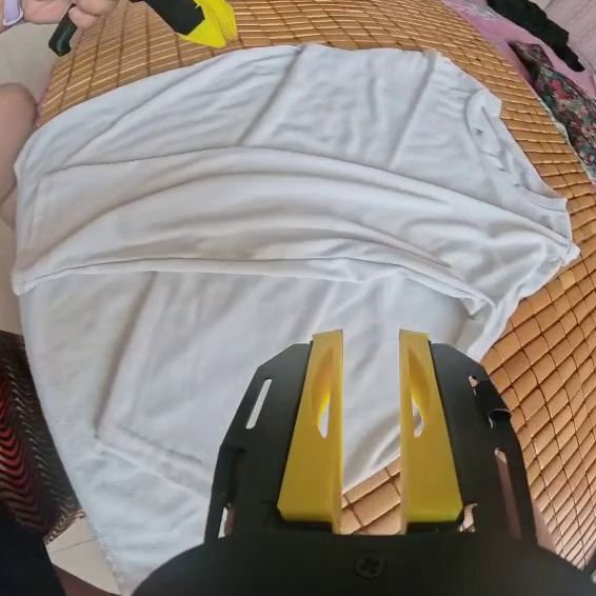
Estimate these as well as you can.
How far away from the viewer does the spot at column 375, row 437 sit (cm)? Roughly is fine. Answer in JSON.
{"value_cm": 21}

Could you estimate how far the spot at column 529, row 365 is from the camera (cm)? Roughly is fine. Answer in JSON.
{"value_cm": 25}

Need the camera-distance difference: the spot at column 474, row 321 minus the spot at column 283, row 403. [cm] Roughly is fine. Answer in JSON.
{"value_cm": 17}

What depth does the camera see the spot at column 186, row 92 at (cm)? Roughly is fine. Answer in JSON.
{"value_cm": 28}

